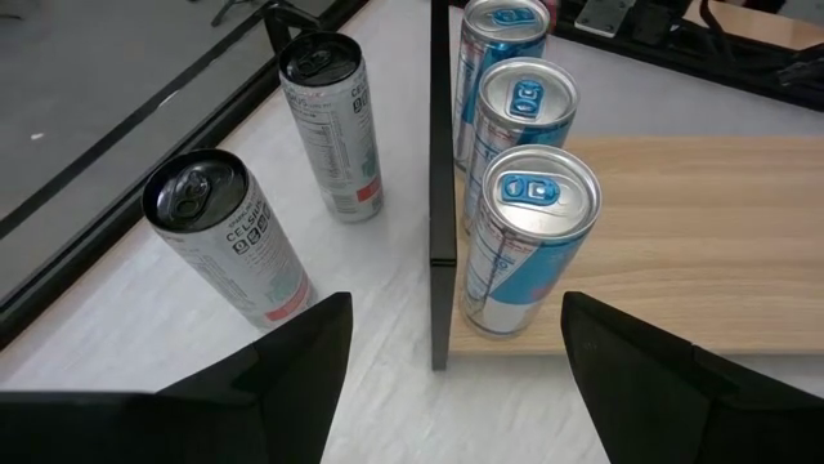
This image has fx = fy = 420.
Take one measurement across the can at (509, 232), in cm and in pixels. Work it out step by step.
Physical size ≈ 4.9 cm
Opposite edges: (478, 213), (565, 268)
Size in pixels = sqrt((565 - 478)^2 + (268 - 213)^2) = 103 px
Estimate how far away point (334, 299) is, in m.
0.099
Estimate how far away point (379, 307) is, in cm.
34.4
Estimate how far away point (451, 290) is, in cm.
18.5
